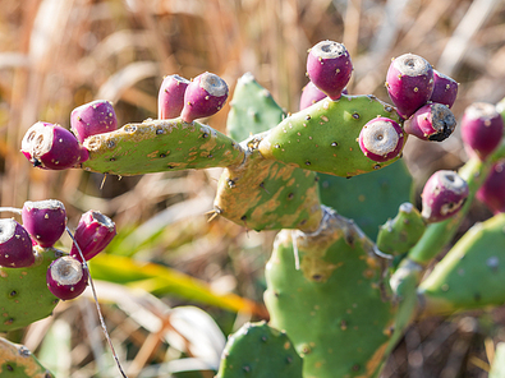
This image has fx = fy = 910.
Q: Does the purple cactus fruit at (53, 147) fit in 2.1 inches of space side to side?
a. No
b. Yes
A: b. Yes
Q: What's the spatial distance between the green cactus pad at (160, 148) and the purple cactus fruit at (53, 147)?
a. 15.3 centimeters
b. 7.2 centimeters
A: b. 7.2 centimeters
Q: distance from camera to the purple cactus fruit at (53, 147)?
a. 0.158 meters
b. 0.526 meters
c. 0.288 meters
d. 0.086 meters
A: b. 0.526 meters
